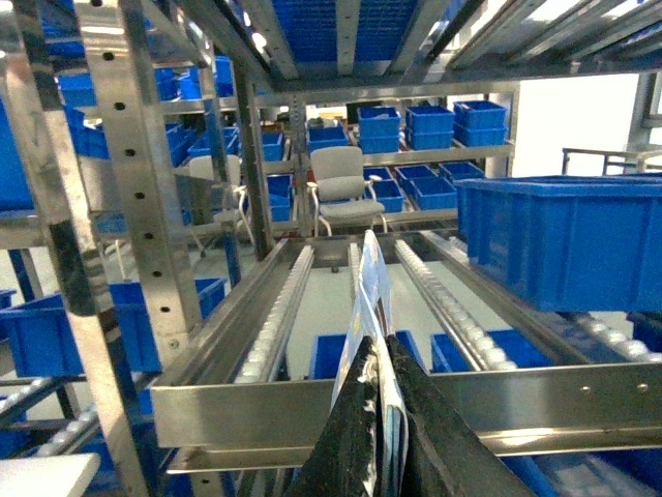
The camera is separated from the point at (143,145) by 0.47 m.
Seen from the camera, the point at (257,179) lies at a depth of 1.11 m.
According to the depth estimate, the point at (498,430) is 0.44 m from the camera.
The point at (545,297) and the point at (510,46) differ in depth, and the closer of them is the point at (545,297).
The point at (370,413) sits 0.07 m from the camera.
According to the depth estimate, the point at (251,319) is 0.75 m from the camera.
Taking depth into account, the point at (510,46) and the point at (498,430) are 0.98 m apart.
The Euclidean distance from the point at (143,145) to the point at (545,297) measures 0.55 m.
